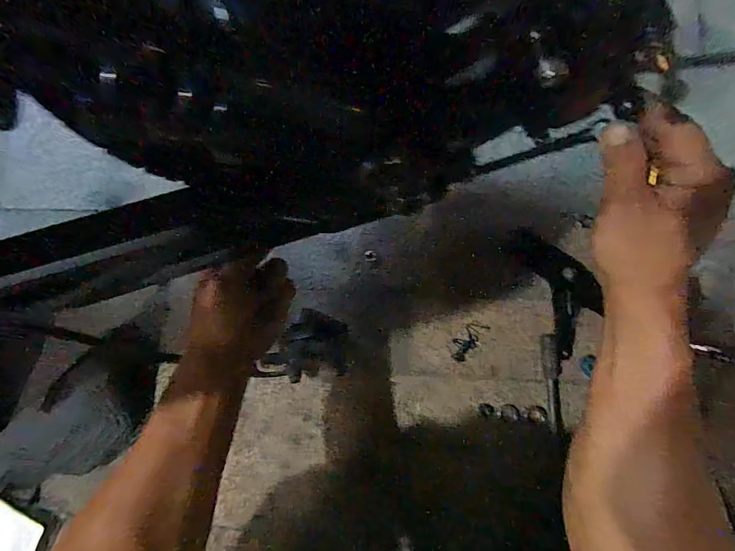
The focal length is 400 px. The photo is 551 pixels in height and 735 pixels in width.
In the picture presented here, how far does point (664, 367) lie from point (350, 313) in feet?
1.090

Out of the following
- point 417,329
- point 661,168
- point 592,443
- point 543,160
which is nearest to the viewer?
point 661,168

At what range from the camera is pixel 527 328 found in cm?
48.2

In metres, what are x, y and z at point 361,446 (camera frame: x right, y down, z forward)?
(-0.007, 0.211, 0.492)

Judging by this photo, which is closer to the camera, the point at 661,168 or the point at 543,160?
the point at 661,168

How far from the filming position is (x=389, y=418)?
0.492 metres

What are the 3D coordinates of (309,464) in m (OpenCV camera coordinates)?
(-0.072, 0.235, 0.496)

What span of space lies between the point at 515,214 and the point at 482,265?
7.0 centimetres

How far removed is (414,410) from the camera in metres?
0.488

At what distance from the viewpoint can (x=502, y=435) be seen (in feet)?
1.541

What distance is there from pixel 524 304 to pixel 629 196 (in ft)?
0.867

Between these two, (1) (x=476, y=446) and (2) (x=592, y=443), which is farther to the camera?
(1) (x=476, y=446)

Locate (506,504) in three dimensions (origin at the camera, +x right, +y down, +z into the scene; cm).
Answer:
(15.8, 26.0, 45.1)

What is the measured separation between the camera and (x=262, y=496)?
0.488 m

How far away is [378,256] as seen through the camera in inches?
19.79

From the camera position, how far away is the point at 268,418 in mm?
498

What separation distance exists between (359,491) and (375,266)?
277 millimetres

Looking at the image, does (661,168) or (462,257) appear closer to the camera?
(661,168)

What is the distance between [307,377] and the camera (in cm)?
49.7

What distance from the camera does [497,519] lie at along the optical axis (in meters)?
0.448

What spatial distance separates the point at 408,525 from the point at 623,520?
11.16 inches

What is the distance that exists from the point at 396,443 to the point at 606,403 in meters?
0.281

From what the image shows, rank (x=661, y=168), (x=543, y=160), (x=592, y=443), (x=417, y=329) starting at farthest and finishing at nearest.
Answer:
(x=417, y=329), (x=543, y=160), (x=592, y=443), (x=661, y=168)
